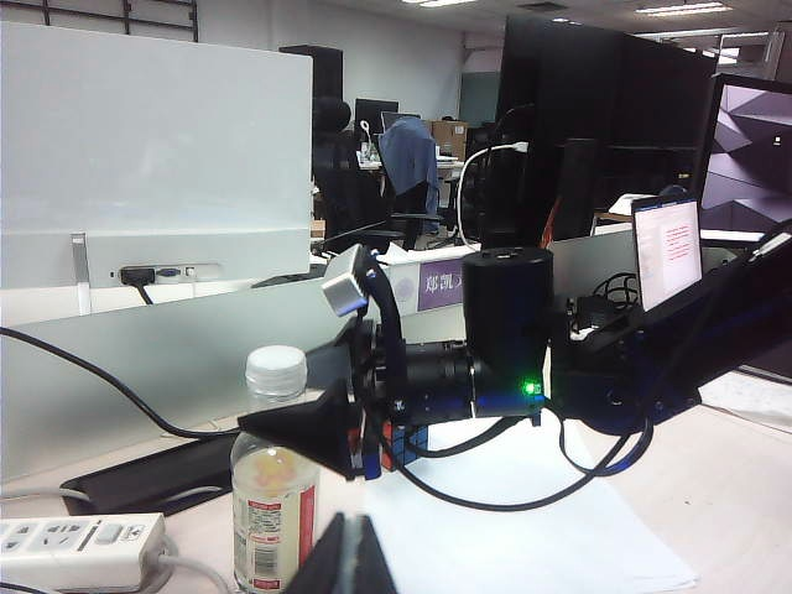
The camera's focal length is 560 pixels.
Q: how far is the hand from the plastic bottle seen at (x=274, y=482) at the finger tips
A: 32.0 cm.
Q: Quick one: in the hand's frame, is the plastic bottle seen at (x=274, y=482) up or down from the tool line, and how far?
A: Down by 22.2 cm.
